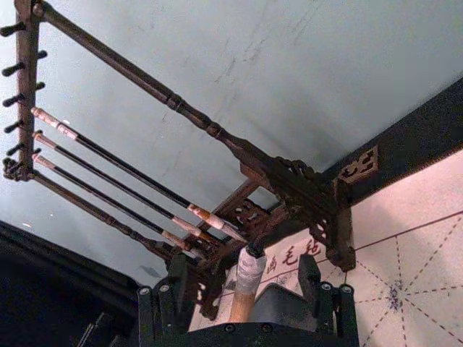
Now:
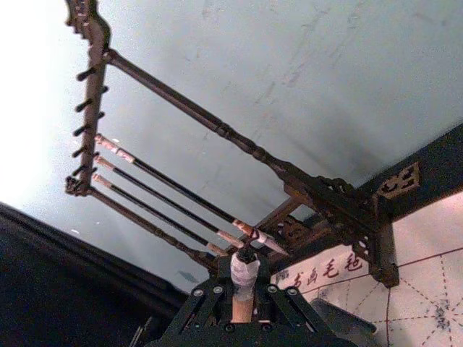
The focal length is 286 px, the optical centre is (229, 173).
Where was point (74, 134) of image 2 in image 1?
[5, 103]
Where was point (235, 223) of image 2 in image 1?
[190, 208]
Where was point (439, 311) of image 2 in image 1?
[392, 292]
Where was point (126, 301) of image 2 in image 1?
[82, 298]
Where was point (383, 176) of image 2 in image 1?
[345, 162]
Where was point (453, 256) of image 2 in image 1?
[408, 236]
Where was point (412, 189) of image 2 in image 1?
[371, 173]
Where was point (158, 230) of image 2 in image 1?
[111, 218]
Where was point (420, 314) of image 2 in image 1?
[374, 296]
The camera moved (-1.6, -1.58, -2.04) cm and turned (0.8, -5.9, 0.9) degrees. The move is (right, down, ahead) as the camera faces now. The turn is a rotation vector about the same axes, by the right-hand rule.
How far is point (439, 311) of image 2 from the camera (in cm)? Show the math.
In image 1: (392, 292)
Lens distortion: small
Corrected for the turn = (392, 292) rotated by (-0.8, 5.9, -0.9) degrees = (437, 302)
Shift in y = 302 − 311 = -9 px, too small to triangulate
Depth by eye ≈ 20.5 cm
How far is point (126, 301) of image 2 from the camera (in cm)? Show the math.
In image 1: (82, 298)
Lens distortion: small
Corrected for the turn = (82, 298) rotated by (-0.8, 5.9, -0.9) degrees = (119, 299)
Shift in x = 119 − 126 = -7 px, too small to triangulate
Depth by eye ≈ 96.5 cm
